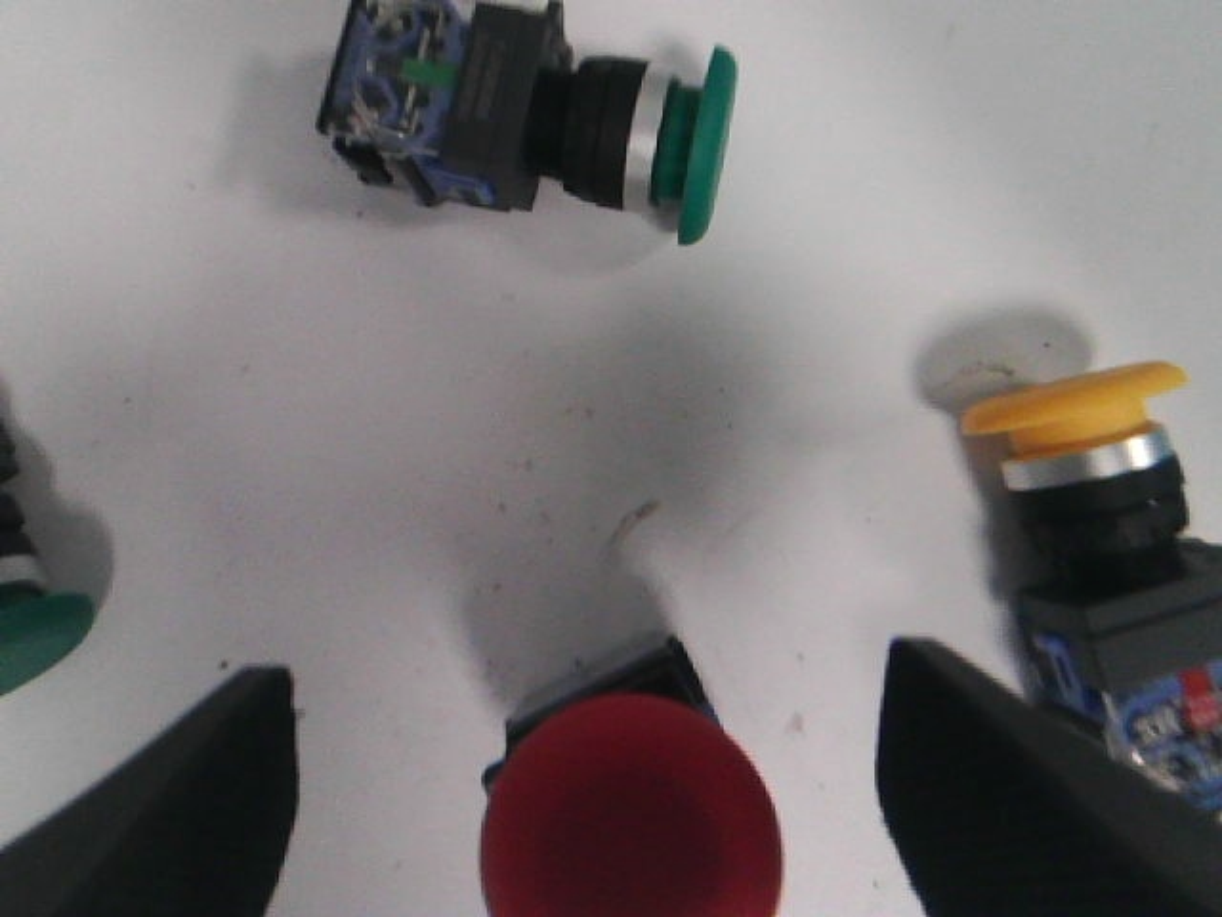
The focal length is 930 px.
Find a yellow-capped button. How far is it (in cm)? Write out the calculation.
Position in the image: (1079, 411)
Edge pixels: (1068, 379), (1085, 448)
Span in pixels = sqrt((1085 - 1068)^2 + (448 - 379)^2) = 71 px
True span: about 1.3 cm
Depth = focal length * true span / span in pixels = 930 * 1.3 / 71 = 17.0 cm
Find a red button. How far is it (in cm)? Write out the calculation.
Position in the image: (631, 810)
Edge pixels: (489, 806), (772, 806)
Span in pixels = 772 - 489 = 283 px
True span: about 3.6 cm
Depth = focal length * true span / span in pixels = 930 * 3.6 / 283 = 11.8 cm
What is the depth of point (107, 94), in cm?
20.8
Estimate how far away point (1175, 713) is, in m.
0.164
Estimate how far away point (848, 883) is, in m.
0.191
